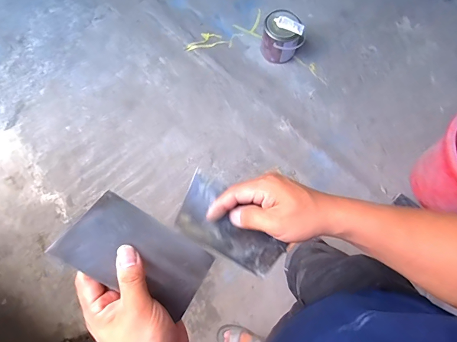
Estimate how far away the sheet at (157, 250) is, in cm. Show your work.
Edges: (73, 224), (196, 293)
Physical size ≈ 13.5 cm
Apparent size = sqrt((196 - 73)^2 + (293 - 224)^2) = 141 px
Focal length ≈ 340 px
Distance = focal length * physical size / apparent size = 340 * 13.5 / 141 = 32.6 cm
